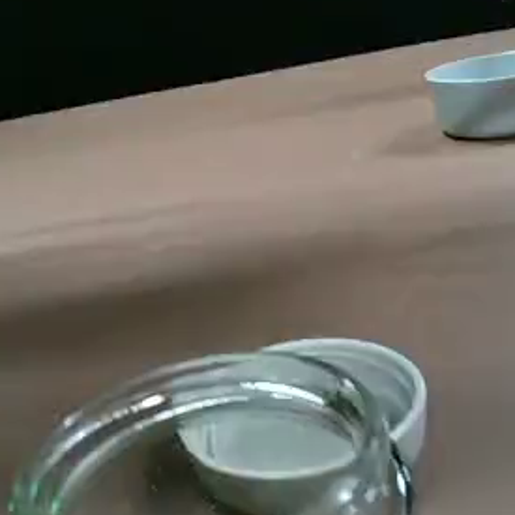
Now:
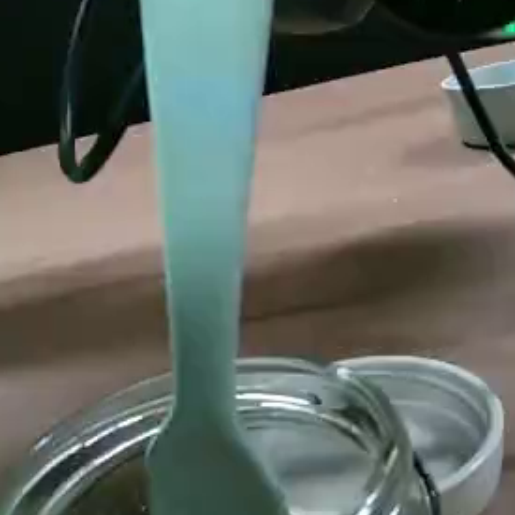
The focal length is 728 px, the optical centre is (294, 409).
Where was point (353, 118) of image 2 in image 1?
[346, 101]
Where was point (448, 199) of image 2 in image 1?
[424, 189]
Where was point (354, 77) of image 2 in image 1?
[353, 58]
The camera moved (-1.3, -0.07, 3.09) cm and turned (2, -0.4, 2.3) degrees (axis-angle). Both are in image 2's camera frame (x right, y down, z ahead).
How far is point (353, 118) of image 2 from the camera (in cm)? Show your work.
Same point in image 1: (346, 101)
Lens distortion: small
With the camera's turn undone = (346, 101) rotated by (-2, 0.4, -2.3) degrees = (339, 128)
Shift in x = 339 - 353 = -14 px
Pixels from centre = 339 - 294 = 45 px
Depth = (focal length * move right - pixels from centre * move ahead) / shift = (728 * (-1.3) - 45 * 3.09) / (-14) = (-946.4 - 139.05) / (-14) = -1085.45 / (-14) = 77.5 cm
